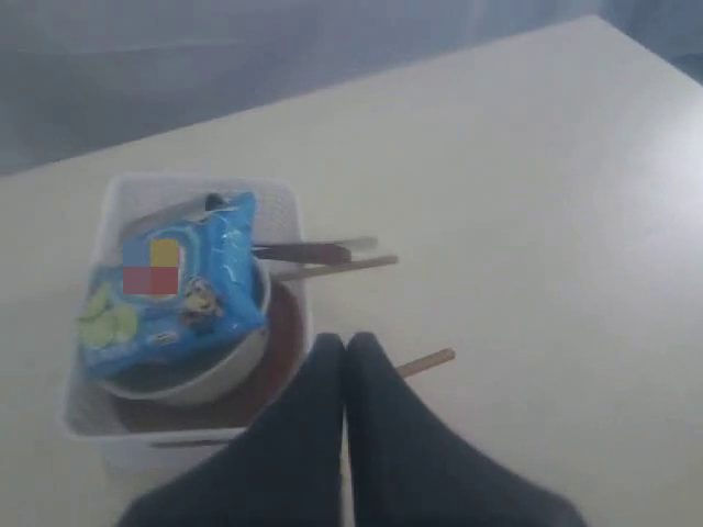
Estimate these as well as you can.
Q1. How far does the camera sit from the basket at pixel (199, 183)? No need to be exact.
A1. approx. 46 cm

Q2. How far away does the spot at (118, 184) sit from the point where this was shot? No need to be exact.
A2. approx. 44 cm

Q3. Ranking the snack bag at pixel (170, 287) and the spot at (315, 203) by distance from the camera, which comes out farther?
A3. the spot at (315, 203)

Q4. Camera distance of the spot at (51, 356)? No need to be exact.
A4. approx. 44 cm

